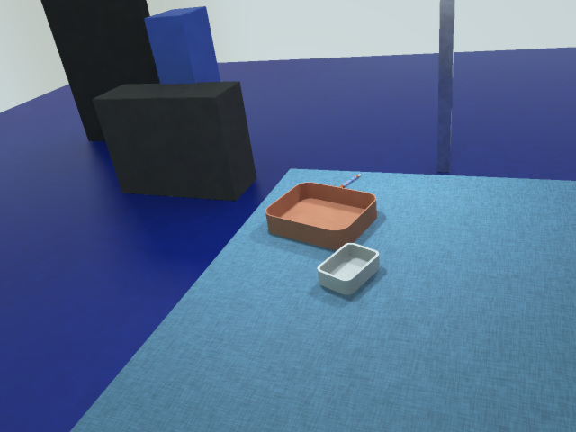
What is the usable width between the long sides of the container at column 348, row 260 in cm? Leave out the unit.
7
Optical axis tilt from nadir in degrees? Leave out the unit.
61
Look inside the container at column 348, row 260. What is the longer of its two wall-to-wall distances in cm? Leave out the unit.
10
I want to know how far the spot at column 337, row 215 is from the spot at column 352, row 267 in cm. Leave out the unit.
21
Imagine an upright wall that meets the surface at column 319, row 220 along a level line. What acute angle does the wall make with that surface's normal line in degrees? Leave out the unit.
0
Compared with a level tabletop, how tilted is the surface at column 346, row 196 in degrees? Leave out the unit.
90
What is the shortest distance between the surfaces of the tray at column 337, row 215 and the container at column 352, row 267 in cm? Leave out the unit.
3
